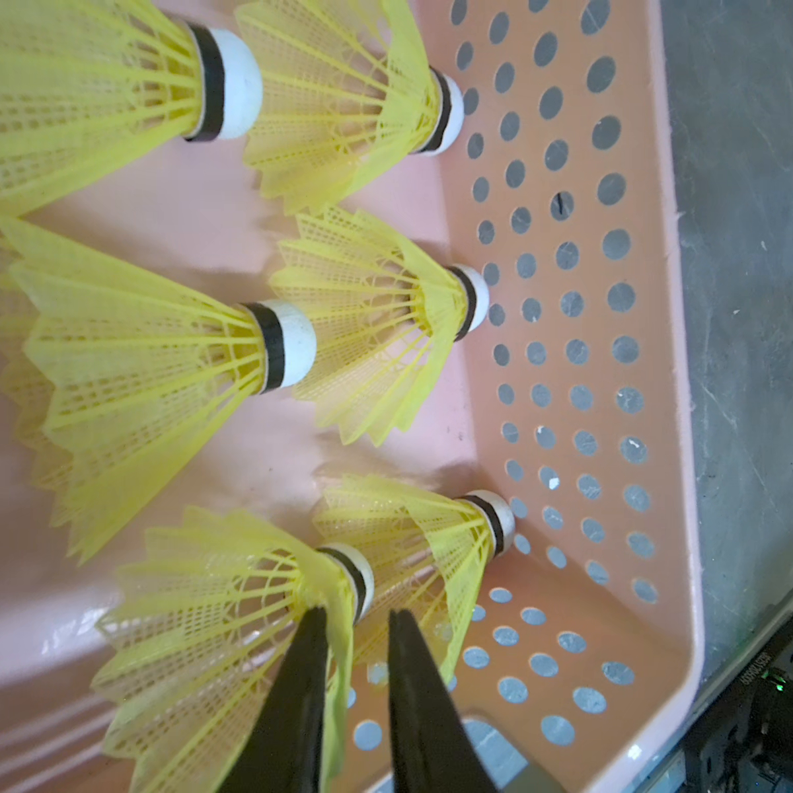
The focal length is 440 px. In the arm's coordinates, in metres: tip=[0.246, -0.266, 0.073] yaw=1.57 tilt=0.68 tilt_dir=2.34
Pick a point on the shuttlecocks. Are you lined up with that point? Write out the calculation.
Shuttlecocks: at (125, 384)
Where the gripper would land if lowered straight down: (347, 629)
Offset right in the picture ≈ -0.041 m
Offset up in the picture ≈ 0.051 m
Picture right, in the arm's axes = (cos(yaw), sin(yaw)) = (cos(1.57), sin(1.57)) = (0.001, 1.000)
Picture up, in the arm's axes = (-sin(yaw), cos(yaw)) = (-1.000, 0.001)
Move = offset right * picture right + offset up * picture up = -0.041 * (0.001, 1.000) + 0.051 * (-1.000, 0.001) = (-0.051, -0.041) m
New position = tip + move = (0.246, -0.266) + (-0.051, -0.041) = (0.195, -0.307) m
Distance to move = sqrt((-0.051)^2 + (-0.041)^2) = 0.065 m
Lined up (within 0.02 m)? 0.065 >= 0.02, so no
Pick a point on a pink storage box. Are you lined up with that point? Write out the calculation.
Pink storage box: at (571, 287)
Where the gripper would land if lowered straight down: (347, 629)
Offset right in the picture ≈ 0.089 m
Offset up in the picture ≈ 0.079 m
Picture right, in the arm's axes = (cos(yaw), sin(yaw)) = (cos(1.57), sin(1.57)) = (0.001, 1.000)
Picture up, in the arm's axes = (-sin(yaw), cos(yaw)) = (-1.000, 0.001)
Move = offset right * picture right + offset up * picture up = 0.089 * (0.001, 1.000) + 0.079 * (-1.000, 0.001) = (-0.079, 0.089) m
New position = tip + move = (0.246, -0.266) + (-0.079, 0.089) = (0.167, -0.177) m
Distance to move = sqrt((-0.079)^2 + 0.089^2) = 0.119 m
Lined up (within 0.02 m)? 0.119 >= 0.02, so no
